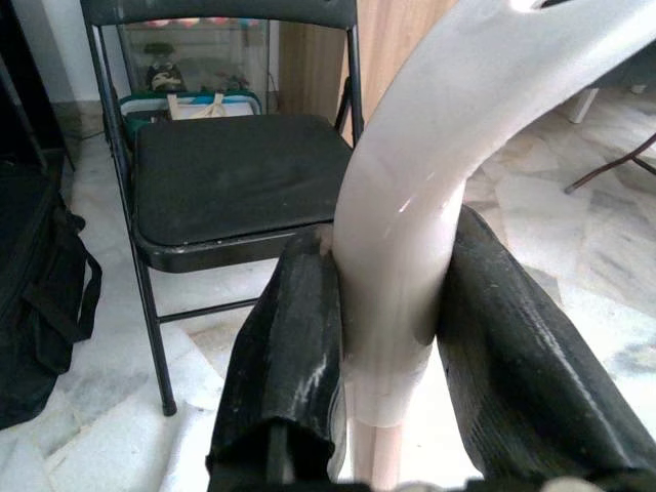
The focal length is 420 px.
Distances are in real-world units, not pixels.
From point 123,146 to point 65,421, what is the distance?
0.517 metres

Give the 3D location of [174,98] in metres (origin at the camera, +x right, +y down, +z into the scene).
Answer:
(-0.423, -0.380, 1.107)

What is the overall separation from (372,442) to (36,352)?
0.810 meters

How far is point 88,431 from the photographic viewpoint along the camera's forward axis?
0.748 meters

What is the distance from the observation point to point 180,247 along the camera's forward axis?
522 millimetres

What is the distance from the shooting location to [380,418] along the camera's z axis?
10.9 centimetres

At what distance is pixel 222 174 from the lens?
648mm

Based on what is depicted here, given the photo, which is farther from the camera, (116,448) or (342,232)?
(116,448)

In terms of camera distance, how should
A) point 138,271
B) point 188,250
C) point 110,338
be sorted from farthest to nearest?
point 110,338
point 138,271
point 188,250

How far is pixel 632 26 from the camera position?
0.066 metres

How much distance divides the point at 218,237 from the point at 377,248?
1.614ft

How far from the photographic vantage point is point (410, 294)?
0.071m

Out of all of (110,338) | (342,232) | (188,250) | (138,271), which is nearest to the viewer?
(342,232)

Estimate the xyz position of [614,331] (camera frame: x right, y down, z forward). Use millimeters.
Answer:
(710, 228, 1051)

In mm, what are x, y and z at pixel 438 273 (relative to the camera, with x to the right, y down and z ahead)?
(18, 5, 70)

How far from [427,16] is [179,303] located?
926 millimetres

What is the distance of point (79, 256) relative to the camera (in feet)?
2.941

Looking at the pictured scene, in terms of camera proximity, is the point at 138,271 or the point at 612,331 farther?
the point at 612,331

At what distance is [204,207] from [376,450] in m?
0.507

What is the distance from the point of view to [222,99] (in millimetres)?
1165

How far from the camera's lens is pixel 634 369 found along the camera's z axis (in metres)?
0.973

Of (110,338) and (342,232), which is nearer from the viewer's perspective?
(342,232)
